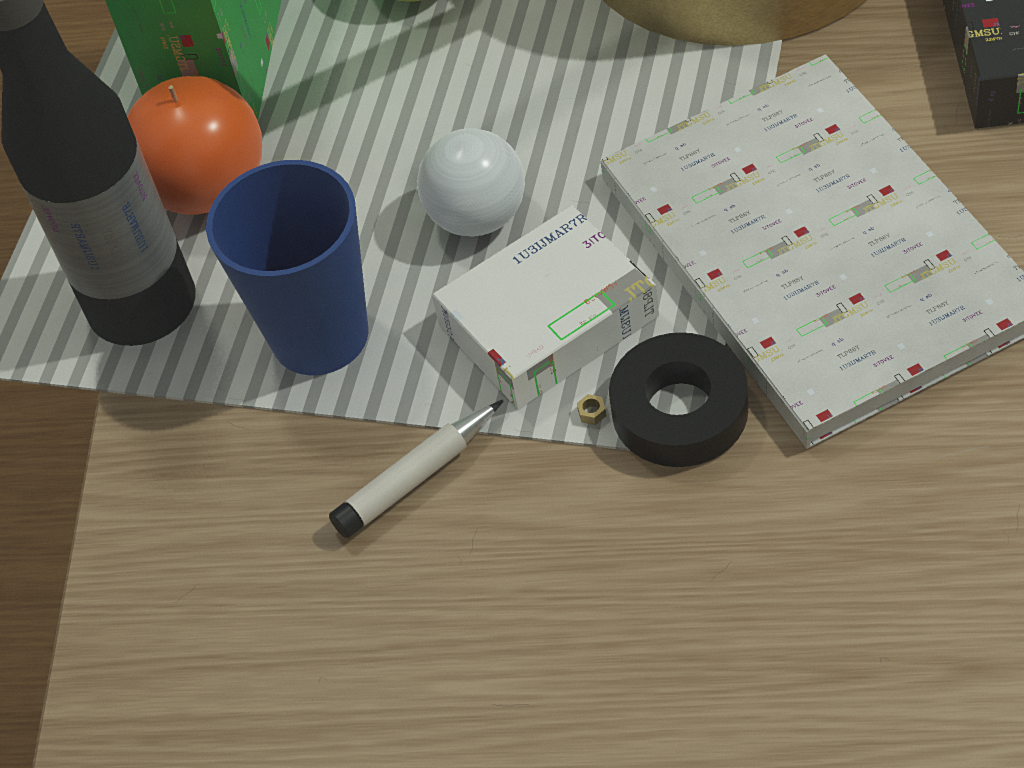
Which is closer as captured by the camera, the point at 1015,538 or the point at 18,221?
the point at 1015,538

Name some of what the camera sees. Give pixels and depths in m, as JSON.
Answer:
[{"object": "book", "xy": [821, 248], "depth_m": 0.990}, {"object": "box", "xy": [546, 305], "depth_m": 0.976}]

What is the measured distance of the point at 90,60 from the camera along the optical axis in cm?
234.1

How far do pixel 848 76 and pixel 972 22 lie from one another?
75mm

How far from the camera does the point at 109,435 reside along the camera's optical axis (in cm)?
99.7

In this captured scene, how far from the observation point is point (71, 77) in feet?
2.954

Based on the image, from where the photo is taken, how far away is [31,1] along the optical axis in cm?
86.1

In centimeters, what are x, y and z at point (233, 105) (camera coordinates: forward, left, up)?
(104.0, 14.9, 14.9)

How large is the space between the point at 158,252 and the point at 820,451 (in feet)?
1.138

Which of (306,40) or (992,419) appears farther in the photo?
(306,40)

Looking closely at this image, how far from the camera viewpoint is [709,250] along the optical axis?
99.8cm

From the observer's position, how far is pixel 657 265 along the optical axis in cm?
101.7

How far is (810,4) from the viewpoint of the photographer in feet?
3.558

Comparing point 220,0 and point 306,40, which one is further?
point 306,40

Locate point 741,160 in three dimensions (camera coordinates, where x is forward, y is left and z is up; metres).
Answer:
(1.031, -0.122, 0.118)

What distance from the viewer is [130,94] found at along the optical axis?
1.138 metres

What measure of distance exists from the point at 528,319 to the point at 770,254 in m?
0.130

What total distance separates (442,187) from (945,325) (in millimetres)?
263
